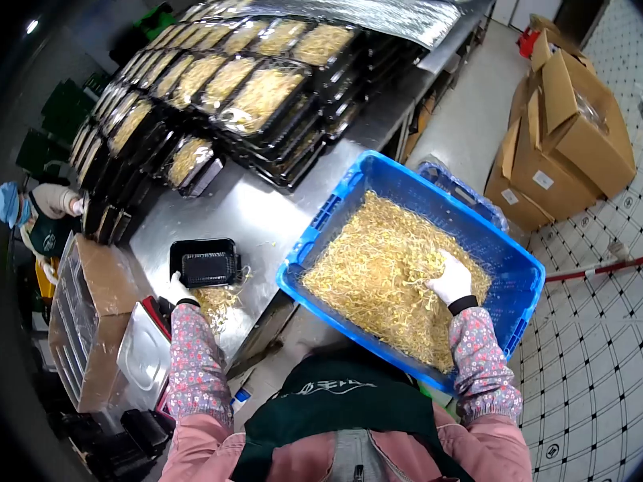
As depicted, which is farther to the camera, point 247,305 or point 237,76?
point 247,305

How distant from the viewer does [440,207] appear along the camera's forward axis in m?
0.568

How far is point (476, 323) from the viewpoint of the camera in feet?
1.220

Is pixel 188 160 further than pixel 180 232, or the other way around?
pixel 180 232

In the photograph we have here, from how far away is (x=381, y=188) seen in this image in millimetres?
711

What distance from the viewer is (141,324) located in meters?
0.550

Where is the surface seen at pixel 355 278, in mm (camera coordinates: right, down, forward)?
(86, 96, 626)

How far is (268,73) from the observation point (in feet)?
1.260

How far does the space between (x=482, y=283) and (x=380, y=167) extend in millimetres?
526

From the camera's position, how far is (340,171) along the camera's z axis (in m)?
0.662

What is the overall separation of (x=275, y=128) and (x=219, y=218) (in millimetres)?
377

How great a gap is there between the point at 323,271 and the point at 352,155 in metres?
0.333

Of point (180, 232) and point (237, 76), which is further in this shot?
point (180, 232)

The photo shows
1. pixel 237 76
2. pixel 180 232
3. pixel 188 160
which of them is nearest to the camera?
pixel 237 76

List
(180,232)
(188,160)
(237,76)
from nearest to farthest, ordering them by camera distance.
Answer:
(237,76) → (188,160) → (180,232)

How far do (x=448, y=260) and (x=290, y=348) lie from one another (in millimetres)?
1180

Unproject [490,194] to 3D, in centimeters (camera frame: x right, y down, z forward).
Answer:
(108.0, -29.8, 130.2)

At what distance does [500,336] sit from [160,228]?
3.613 ft

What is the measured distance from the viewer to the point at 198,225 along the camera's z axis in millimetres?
704

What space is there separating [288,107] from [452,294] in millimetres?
490

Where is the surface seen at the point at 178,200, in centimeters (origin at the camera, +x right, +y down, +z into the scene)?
(-50.3, -14.0, 75.2)

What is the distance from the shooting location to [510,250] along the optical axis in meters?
0.504

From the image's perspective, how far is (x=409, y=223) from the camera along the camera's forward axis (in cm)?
69.3
